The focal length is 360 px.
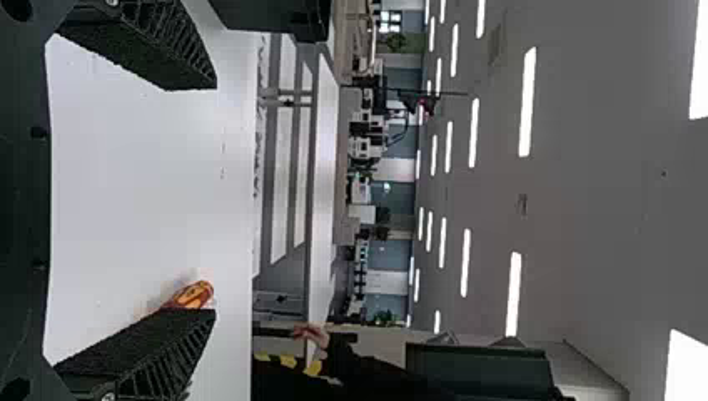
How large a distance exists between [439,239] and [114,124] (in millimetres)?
9576

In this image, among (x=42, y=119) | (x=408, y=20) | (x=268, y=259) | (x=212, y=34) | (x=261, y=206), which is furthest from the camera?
(x=408, y=20)

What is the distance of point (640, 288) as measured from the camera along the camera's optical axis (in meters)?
2.335

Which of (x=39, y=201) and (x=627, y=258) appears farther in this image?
(x=627, y=258)

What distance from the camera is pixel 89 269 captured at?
11.71 inches

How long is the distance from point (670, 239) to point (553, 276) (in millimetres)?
1478

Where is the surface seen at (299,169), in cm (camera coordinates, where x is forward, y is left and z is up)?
(433.9, 65.0, 35.0)

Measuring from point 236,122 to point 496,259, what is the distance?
5.189 meters

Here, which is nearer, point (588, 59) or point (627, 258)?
point (627, 258)

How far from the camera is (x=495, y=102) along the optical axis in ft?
18.755

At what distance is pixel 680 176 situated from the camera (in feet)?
6.825

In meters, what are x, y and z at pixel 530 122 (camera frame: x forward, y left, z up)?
(4.261, -2.080, 0.900)

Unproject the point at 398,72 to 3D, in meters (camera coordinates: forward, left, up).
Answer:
(11.896, -1.451, 4.154)

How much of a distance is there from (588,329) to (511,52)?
152.53 inches

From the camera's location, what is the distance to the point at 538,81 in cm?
417.2

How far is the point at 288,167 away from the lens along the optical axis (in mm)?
3840

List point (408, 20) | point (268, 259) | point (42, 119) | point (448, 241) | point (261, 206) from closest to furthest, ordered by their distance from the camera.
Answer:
point (42, 119), point (261, 206), point (268, 259), point (448, 241), point (408, 20)

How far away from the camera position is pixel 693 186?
199.0 centimetres

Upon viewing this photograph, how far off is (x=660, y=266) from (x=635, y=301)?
330mm

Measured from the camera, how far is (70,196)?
0.277 meters

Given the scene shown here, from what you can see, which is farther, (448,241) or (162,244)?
(448,241)

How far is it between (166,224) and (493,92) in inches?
246.54

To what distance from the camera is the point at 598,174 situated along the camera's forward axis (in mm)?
2888
